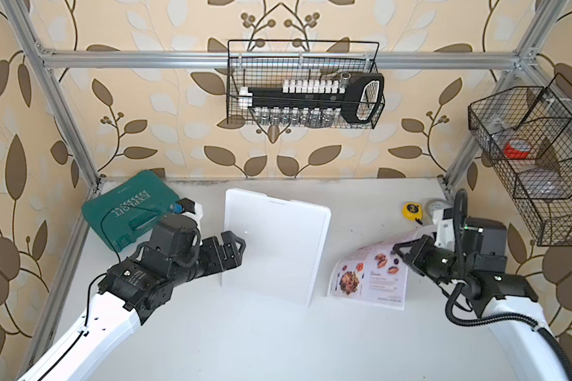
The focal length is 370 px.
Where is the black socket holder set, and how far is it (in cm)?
(356, 98), 85.6 cm
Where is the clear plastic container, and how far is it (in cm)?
(538, 184), 73.9 cm
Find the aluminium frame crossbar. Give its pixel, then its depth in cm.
(44, 59), 93.0 cm
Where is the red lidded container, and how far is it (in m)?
(515, 149), 0.824 m
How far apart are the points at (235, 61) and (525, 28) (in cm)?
69.1
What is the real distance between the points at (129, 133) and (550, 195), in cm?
105.9
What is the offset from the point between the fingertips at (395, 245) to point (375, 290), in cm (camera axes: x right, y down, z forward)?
-4.0, 10.0, 0.6
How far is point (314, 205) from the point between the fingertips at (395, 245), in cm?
20.8
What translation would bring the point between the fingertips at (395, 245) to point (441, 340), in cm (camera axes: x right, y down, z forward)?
13.0, 22.7, 5.7
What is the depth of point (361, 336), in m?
0.86
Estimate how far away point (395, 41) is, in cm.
91.2
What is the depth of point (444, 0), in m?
0.84
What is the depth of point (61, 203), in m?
1.09
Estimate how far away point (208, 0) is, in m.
0.85
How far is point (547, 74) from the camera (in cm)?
87.2
